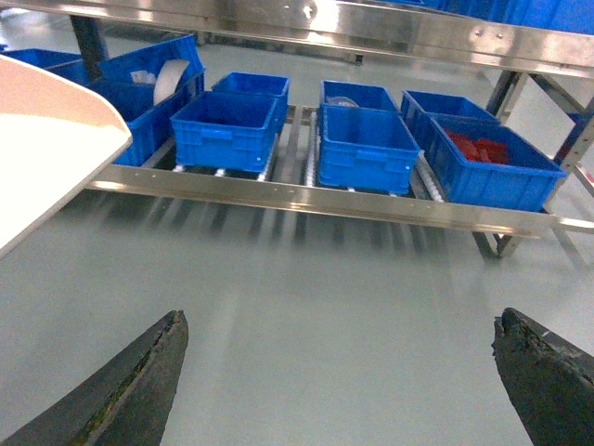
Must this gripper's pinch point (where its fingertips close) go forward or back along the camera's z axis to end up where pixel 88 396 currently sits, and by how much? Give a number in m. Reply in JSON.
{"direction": "back", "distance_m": 0.032}

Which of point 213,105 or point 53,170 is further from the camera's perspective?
point 213,105

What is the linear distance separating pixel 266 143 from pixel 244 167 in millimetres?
120

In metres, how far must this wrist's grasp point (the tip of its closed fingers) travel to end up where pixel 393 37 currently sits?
0.981

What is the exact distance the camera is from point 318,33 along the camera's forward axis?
0.924 meters

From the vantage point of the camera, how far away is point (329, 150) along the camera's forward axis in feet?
4.089

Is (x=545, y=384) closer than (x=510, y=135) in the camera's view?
Yes

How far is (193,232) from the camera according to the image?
1.586m

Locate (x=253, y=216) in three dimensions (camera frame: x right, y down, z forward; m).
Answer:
(-0.224, -0.061, 1.694)

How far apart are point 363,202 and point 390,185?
11.9 centimetres

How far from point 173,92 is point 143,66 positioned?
24.4 centimetres

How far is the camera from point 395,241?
1641 mm

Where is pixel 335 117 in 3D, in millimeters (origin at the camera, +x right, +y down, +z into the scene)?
(139, -485, 1597)

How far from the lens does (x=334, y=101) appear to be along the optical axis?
1.741 metres

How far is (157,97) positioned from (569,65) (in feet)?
4.718

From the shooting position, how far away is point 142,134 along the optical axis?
124.2cm

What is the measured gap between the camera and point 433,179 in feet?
4.921

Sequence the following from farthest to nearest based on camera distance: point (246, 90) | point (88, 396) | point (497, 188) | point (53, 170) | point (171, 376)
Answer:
point (246, 90) > point (497, 188) > point (53, 170) > point (171, 376) > point (88, 396)

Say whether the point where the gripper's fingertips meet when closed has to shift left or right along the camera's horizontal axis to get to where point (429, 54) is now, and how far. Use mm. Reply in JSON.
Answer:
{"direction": "right", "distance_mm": 309}

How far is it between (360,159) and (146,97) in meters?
0.997

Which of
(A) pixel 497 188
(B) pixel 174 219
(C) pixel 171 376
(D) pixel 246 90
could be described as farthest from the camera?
(D) pixel 246 90

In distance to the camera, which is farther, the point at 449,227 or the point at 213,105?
the point at 213,105

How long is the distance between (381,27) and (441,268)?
0.986 m

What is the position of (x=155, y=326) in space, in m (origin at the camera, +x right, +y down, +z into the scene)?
(-0.036, 0.024, 0.091)

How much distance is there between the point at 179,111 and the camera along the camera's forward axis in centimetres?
131.3

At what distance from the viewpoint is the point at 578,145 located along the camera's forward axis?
4.136 feet

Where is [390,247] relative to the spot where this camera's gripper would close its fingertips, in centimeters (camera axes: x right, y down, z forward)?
(36.7, 5.1, 150.6)
